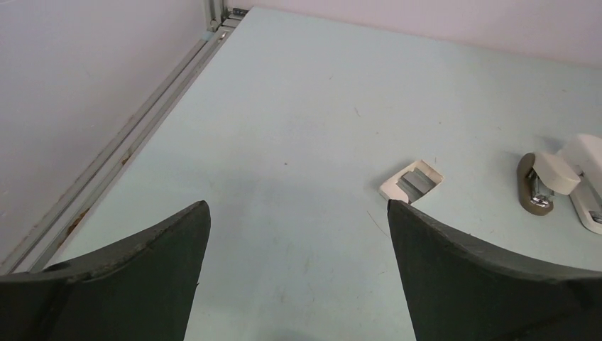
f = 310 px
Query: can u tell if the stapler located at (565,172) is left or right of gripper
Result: right
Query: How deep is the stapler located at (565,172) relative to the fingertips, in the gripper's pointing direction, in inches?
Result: 3.5
